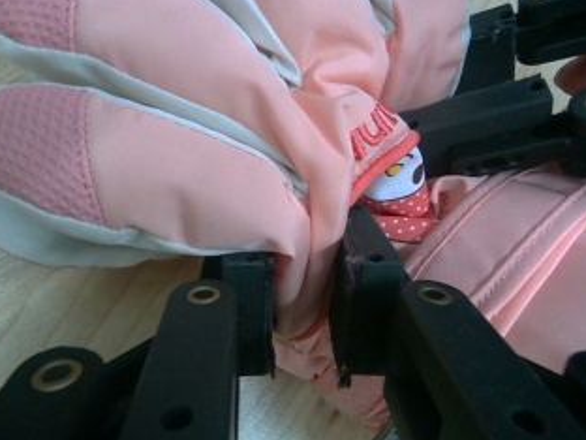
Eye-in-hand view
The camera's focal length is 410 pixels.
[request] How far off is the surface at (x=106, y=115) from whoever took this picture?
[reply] approx. 6.3 centimeters
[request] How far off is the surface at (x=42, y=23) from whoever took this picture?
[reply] approx. 5.9 centimeters
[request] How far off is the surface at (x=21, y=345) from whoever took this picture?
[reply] approx. 10.0 centimeters
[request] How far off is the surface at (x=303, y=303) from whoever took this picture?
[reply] approx. 8.7 centimeters
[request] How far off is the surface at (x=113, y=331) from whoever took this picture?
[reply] approx. 11.1 centimeters
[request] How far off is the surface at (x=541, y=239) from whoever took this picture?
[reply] approx. 9.4 centimeters
